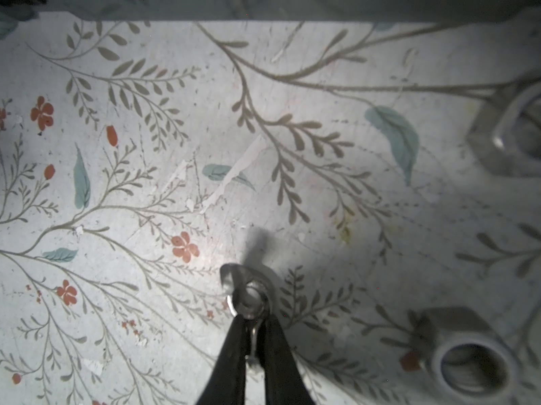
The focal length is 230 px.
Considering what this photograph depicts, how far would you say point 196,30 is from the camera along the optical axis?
0.090m

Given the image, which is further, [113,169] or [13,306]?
[13,306]

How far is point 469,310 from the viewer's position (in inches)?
3.27

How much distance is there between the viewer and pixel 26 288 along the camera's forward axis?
0.136 m

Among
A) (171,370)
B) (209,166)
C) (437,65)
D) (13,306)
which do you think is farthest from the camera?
(13,306)

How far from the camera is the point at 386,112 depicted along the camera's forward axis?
80mm

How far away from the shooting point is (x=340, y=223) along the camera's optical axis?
0.089 metres

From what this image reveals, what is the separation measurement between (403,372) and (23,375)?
236 millimetres

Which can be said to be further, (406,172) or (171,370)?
(171,370)

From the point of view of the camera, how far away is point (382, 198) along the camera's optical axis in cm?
8.4

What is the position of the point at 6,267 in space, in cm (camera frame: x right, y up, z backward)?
(-17.3, -4.0, -13.8)

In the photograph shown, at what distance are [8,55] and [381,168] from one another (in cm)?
19.6

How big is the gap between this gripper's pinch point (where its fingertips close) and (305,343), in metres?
0.023

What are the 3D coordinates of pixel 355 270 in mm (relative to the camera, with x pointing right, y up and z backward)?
(32, -24, -90)

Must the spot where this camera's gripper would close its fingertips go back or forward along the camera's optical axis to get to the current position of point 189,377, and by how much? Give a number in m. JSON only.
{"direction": "forward", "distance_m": 0.021}

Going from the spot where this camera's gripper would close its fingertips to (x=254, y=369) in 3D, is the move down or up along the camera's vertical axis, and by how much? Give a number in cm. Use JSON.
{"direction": "down", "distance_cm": 2.4}

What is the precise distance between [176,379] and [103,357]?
4.9cm

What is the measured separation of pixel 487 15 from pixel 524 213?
5.7 cm

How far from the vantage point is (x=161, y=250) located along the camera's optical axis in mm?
109

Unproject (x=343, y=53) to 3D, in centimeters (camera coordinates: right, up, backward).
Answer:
(2.5, 4.9, -8.0)

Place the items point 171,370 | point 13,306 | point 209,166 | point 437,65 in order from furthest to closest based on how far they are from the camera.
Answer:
1. point 13,306
2. point 171,370
3. point 209,166
4. point 437,65

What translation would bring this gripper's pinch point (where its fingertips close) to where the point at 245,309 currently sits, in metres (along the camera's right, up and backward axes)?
(-0.004, 0.005, -0.003)

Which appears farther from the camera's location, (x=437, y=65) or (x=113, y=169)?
(x=113, y=169)

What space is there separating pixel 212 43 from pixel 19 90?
0.118 metres

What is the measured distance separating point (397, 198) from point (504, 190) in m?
0.030

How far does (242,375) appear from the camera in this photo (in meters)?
0.069

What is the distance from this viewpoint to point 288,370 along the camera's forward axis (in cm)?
6.9
